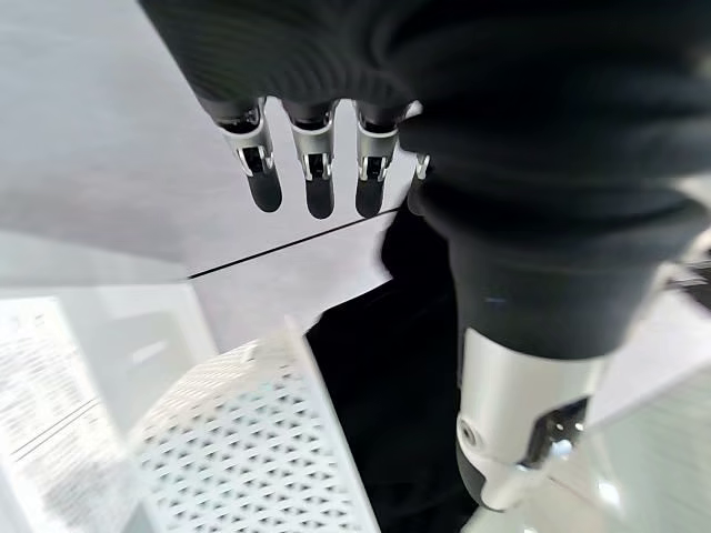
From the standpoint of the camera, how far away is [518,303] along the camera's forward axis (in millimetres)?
63

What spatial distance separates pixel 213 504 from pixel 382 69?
302 mm

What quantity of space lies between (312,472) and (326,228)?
471mm

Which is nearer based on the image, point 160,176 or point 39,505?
point 39,505

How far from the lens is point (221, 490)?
0.258m

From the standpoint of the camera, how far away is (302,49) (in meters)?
0.064

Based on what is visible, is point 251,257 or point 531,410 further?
point 251,257

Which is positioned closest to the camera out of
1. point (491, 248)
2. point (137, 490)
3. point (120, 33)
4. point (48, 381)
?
point (491, 248)

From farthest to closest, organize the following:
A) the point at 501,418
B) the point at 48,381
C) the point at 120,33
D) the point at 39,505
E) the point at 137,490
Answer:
the point at 120,33
the point at 137,490
the point at 48,381
the point at 39,505
the point at 501,418

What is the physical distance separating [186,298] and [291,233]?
8.36 inches

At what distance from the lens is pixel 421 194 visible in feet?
0.236

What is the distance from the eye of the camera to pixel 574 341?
0.065 meters

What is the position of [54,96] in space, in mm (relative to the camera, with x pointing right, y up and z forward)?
(-484, 297, 532)

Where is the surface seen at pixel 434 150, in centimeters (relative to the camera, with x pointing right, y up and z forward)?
(1.3, 2.4, 6.2)

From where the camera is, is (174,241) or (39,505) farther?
(174,241)

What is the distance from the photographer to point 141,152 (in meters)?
0.570

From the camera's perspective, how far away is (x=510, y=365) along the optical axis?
73mm

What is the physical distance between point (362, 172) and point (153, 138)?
0.576 metres

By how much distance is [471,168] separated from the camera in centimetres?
5.8

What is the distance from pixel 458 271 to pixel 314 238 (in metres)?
0.606

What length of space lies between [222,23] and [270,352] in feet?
0.806

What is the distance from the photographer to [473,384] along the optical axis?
8.3cm

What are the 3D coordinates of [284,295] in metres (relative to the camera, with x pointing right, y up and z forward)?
(-0.150, -0.019, 0.644)
